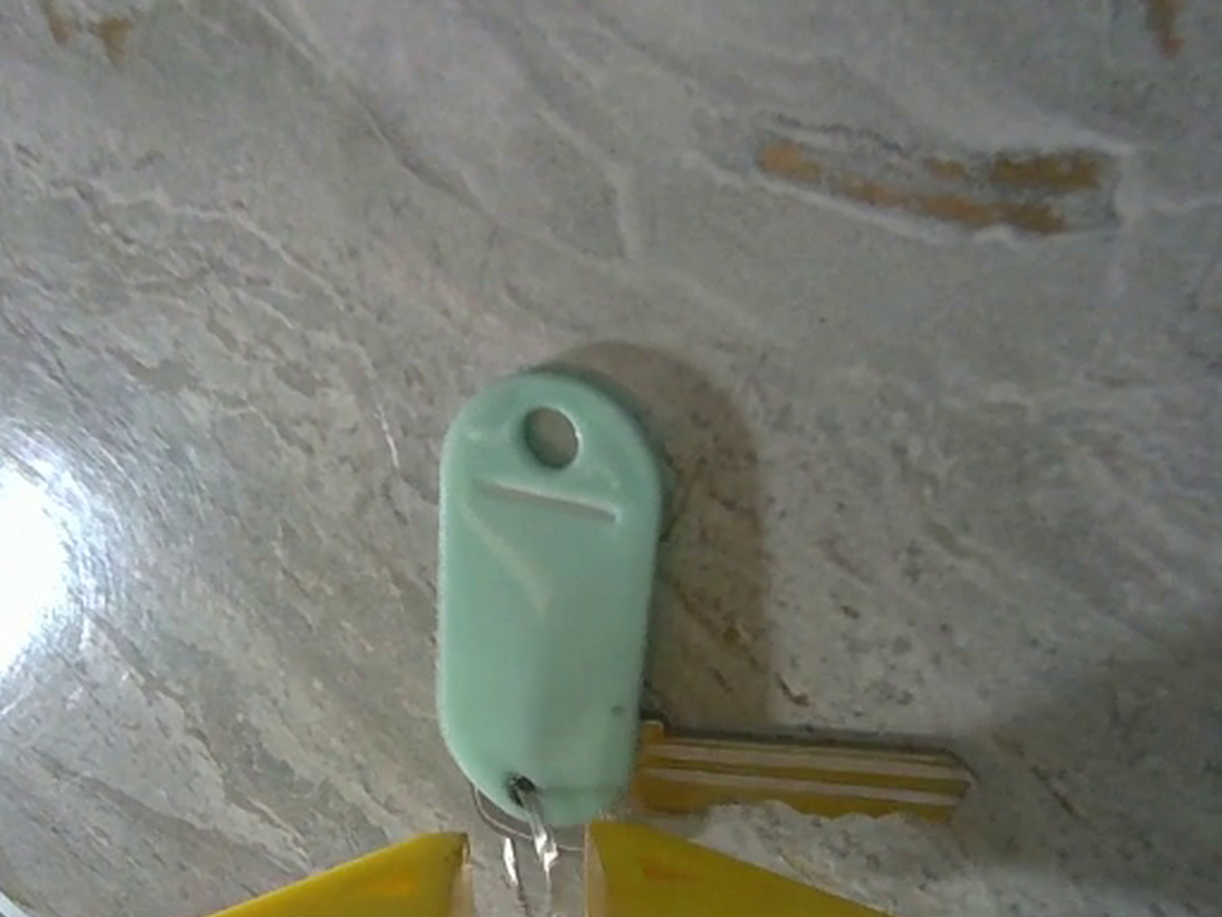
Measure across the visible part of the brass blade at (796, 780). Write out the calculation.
Real size: about 3.1 cm
Endpoints: (639, 766), (964, 796)
Size in the image = sqrt((964 - 639)^2 + (796 - 766)^2) = 326 px
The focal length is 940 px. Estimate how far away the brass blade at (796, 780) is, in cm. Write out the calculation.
Depth = focal length * real size / size in the image = 940 * 3.1 / 326 = 8.9 cm
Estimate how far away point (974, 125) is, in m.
0.063
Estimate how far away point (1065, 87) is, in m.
0.060
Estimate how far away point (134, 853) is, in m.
0.155
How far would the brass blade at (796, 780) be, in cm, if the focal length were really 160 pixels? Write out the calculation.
Depth = focal length * real size / size in the image = 160 * 3.1 / 326 = 1.5 cm
